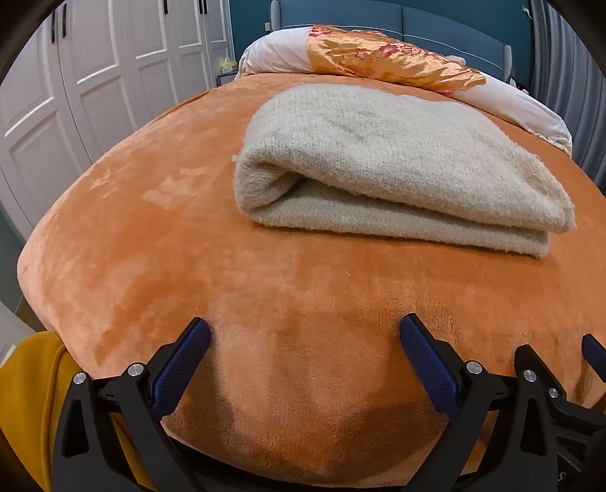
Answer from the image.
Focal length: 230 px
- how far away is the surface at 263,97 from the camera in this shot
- 0.415 m
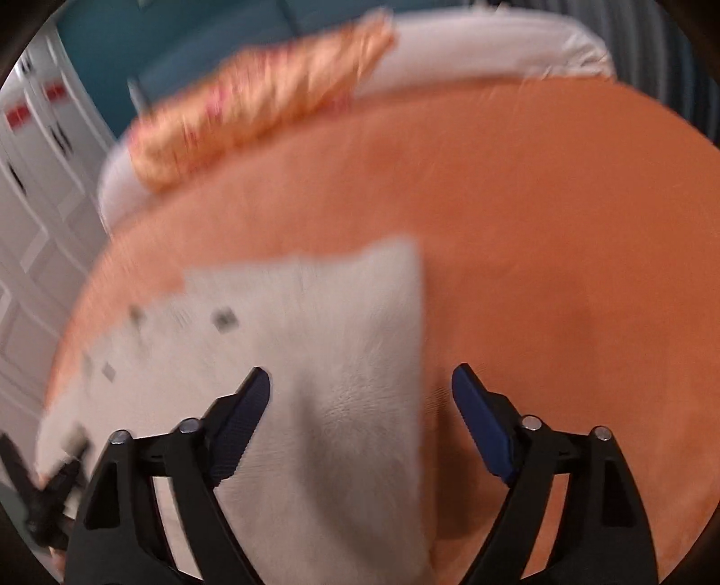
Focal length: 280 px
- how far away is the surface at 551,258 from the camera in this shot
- 0.145 m
